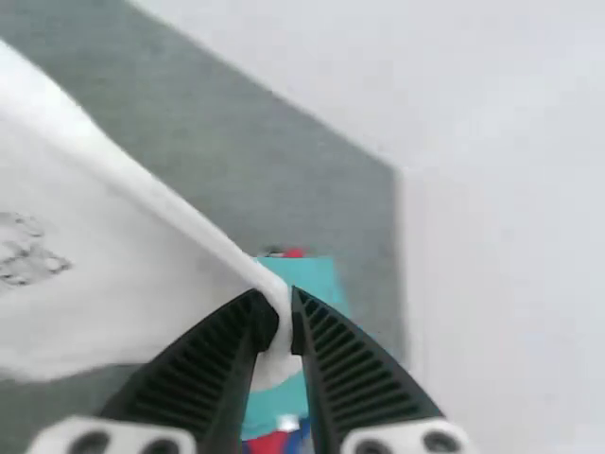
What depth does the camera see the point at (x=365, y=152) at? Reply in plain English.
Roughly 67.6 cm.

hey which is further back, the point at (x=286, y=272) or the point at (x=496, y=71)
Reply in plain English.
The point at (x=496, y=71) is more distant.

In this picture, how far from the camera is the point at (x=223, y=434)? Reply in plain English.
It's about 8.5 cm away.

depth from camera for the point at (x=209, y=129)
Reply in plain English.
Maybe 48.4 cm.

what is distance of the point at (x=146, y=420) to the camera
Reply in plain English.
Estimated at 7.9 cm.

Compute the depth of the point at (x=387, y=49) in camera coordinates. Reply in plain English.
I'd estimate 52.5 cm.

